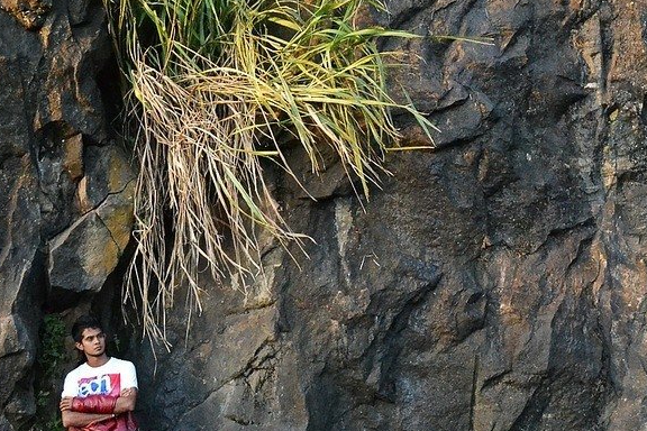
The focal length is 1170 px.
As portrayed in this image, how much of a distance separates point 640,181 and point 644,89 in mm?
492

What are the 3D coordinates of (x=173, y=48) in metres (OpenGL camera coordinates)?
(-0.74, 0.83, -5.92)

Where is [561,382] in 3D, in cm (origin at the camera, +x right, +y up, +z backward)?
(120, -84, -585)

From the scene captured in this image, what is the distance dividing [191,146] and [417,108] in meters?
1.13

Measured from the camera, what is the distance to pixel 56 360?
574 centimetres

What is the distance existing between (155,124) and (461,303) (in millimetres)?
1747

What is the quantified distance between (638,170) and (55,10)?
3045 mm

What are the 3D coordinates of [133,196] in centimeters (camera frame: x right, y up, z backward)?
(-92, 9, -585)

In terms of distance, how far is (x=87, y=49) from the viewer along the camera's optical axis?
578 centimetres

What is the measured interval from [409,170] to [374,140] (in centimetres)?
23

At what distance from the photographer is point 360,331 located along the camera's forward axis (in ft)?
19.0

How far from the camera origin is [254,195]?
5.83 m

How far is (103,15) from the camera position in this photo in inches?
231

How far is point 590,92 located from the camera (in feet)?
20.1

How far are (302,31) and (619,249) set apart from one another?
6.53 ft

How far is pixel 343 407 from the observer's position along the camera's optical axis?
5810 millimetres

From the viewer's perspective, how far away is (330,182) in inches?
233

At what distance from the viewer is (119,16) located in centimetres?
593
